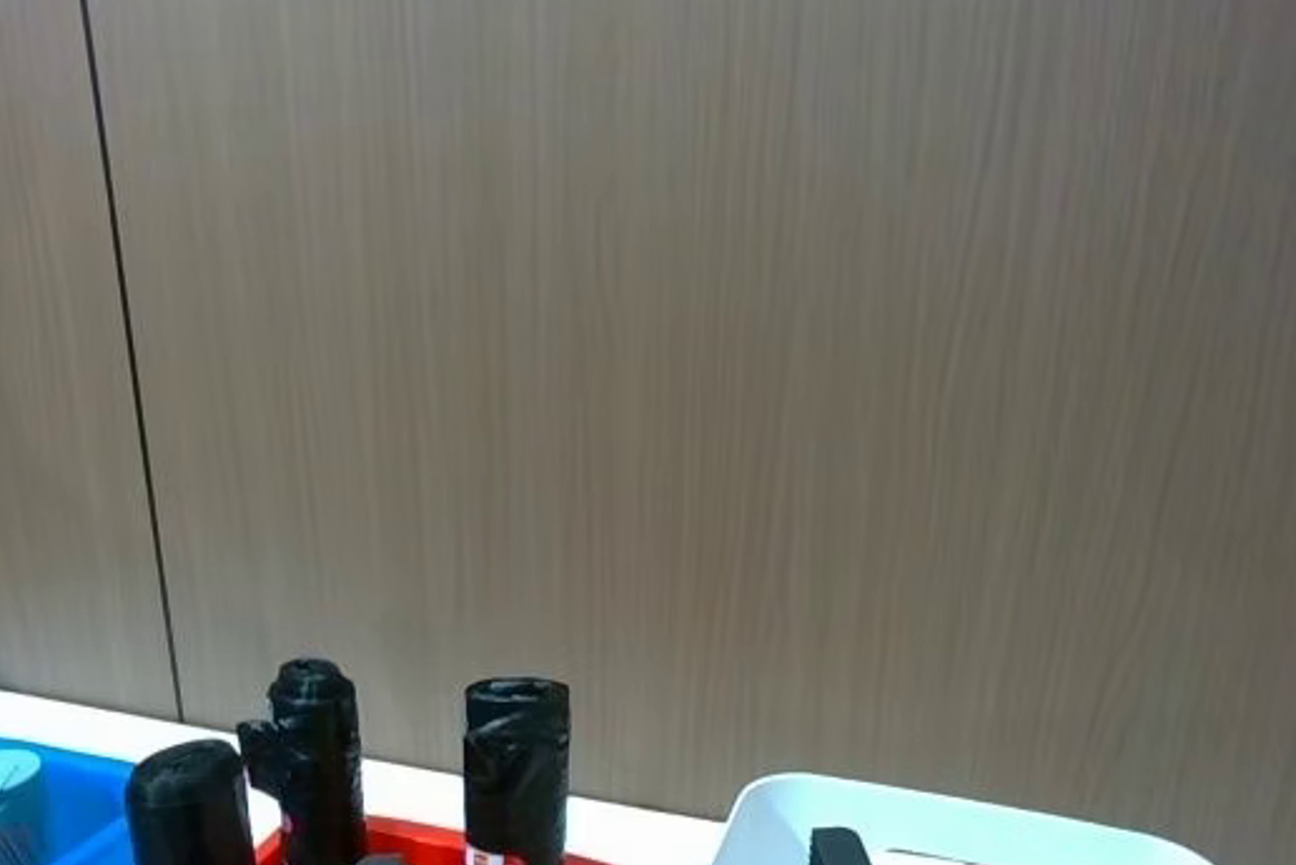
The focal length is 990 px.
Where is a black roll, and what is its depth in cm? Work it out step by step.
Position in the image: (517, 743)
Edge pixels: (467, 861), (562, 861)
Apparent size = 562 - 467 = 95 px
Actual size ~ 4.1 cm
Depth = focal length * actual size / apparent size = 990 * 4.1 / 95 = 42.7 cm
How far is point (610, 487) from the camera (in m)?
0.59
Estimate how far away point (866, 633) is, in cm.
56.3
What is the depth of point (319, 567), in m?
0.67
